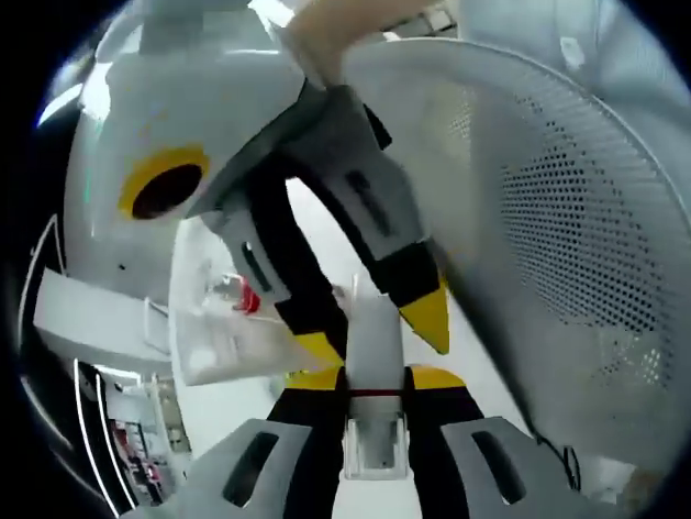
The white tube near [376, 360] is how far from the surface at [271, 441]? No need to be exact.
Answer:
That's roughly 0.06 meters.
does the surface at [444, 397] sit closer to the lens than the white tube near [376, 360] does
Answer:
Yes.
Camera-to-surface at [247, 450] range? No need to be exact.
Answer:
The depth is 0.04 meters.
Which of the two, the surface at [196, 421] or the surface at [349, 344], is further from the camera?
Answer:
Probably the surface at [196, 421].
